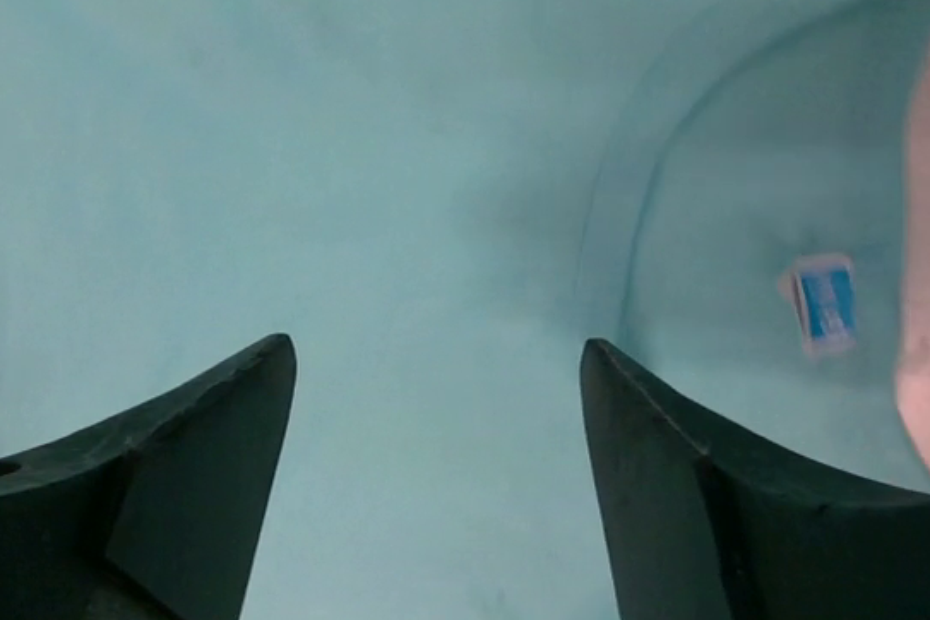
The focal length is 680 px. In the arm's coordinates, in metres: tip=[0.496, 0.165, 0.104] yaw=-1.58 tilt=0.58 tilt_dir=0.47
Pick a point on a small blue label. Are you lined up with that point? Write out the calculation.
Small blue label: at (824, 304)
Spot straight below the gripper: (513, 246)
Error right in the image ≈ 0.094 m
Error up in the image ≈ -0.009 m
Image right, in the arm's axes = (cos(yaw), sin(yaw)) = (cos(-1.58), sin(-1.58)) = (-0.009, -1.000)
Image up, in the arm's axes = (-sin(yaw), cos(yaw)) = (1.000, -0.009)
Move = error right × image right + error up × image up = 0.094 × (-0.009, -1.000) + (-0.009) × (1.000, -0.009) = (-0.010, -0.094) m
Target = tip + move = (0.496, 0.165) + (-0.010, -0.094) = (0.486, 0.071) m
Distance to move = √((-0.010)² + (-0.094)²) = 0.095 m
Lined up (within 0.02 m)? 0.095 ≥ 0.02, so no
